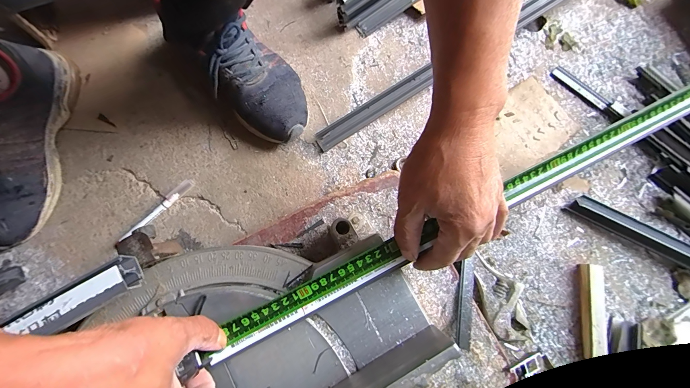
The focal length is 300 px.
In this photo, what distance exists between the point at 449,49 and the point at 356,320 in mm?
260

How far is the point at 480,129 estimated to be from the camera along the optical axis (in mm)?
225

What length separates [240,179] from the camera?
1.469 ft

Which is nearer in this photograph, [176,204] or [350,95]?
[176,204]

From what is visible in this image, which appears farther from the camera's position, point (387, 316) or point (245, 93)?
point (245, 93)

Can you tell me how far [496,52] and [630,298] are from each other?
0.446 m

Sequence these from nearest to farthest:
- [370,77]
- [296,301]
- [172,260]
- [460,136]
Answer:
[460,136] → [296,301] → [172,260] → [370,77]

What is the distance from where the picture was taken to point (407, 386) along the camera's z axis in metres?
0.236

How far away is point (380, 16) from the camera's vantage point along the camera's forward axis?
514mm

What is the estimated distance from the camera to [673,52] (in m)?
0.499

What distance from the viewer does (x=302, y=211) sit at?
1.318 ft

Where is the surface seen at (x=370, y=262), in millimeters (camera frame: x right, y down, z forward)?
(25, 68, 293)

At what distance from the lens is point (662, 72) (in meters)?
0.494

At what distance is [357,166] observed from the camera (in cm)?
45.2

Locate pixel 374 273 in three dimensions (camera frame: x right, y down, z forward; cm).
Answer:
(3.0, 8.0, 29.6)

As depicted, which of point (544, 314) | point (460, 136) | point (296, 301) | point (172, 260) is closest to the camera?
point (460, 136)

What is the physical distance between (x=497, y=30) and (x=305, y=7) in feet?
1.405

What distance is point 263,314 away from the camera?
0.278 meters

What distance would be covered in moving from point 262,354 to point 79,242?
1.118 feet

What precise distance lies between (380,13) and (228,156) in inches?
13.94

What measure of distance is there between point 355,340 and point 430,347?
0.080m

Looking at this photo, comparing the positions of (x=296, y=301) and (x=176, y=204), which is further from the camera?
(x=176, y=204)

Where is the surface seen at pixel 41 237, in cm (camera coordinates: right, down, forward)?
(-43.8, 6.2, 42.6)
